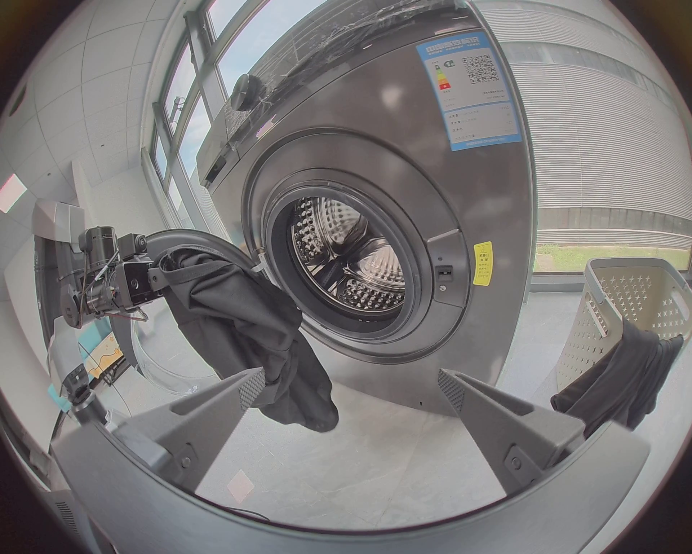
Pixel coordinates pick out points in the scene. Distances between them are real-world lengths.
direct distance point (289, 411)–point (396, 351): 23 cm
spatial distance point (448, 431) to point (458, 186): 57 cm
range to point (407, 408): 48 cm
point (289, 411) distance from viewpoint: 24 cm
